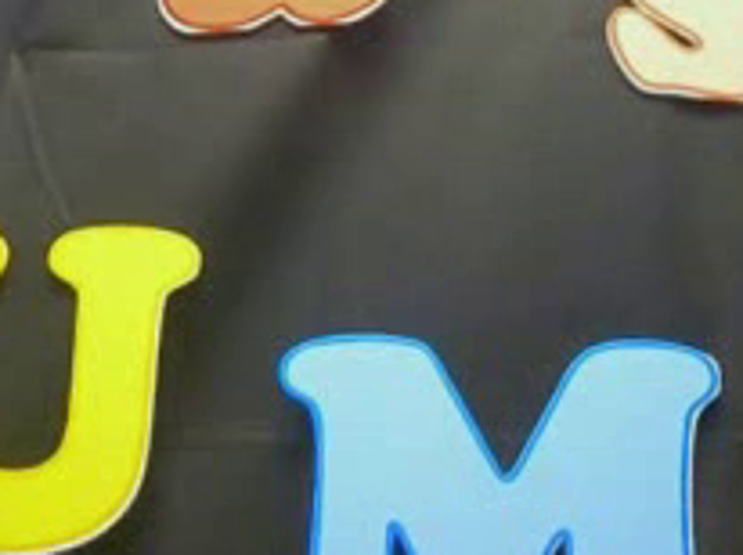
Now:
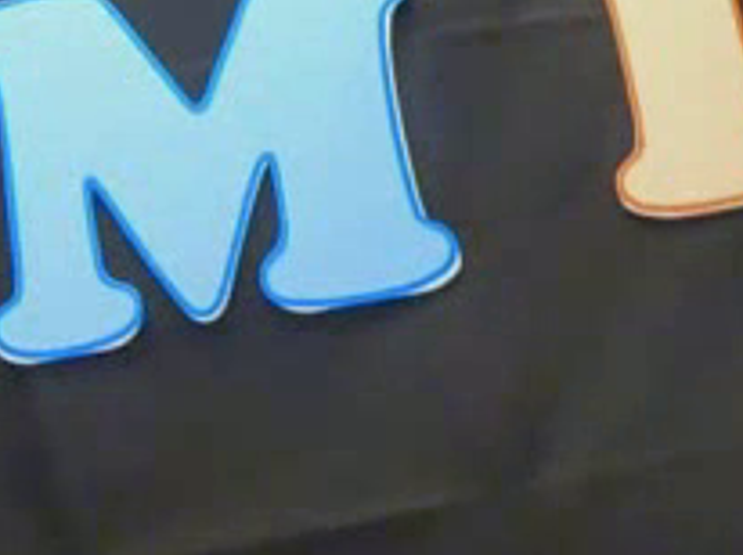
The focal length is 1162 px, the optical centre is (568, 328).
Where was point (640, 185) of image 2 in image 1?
out of view
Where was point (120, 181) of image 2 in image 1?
[422, 531]
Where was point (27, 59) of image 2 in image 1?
[350, 397]
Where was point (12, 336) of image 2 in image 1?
out of view
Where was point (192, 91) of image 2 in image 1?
[504, 460]
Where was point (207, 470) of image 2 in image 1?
out of view
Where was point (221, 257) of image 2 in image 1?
out of view
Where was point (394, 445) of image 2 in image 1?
out of view
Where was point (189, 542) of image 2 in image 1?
out of view
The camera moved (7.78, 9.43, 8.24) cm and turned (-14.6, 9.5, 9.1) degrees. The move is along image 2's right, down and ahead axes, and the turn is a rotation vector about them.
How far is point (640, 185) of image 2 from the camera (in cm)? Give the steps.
In image 1: out of view, so can't triangulate
Depth by eye ≈ 83.3 cm
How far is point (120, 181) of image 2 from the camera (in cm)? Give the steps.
In image 1: (422, 531)
Lens distortion: too large to triangulate
Depth by eye ≈ 77.0 cm
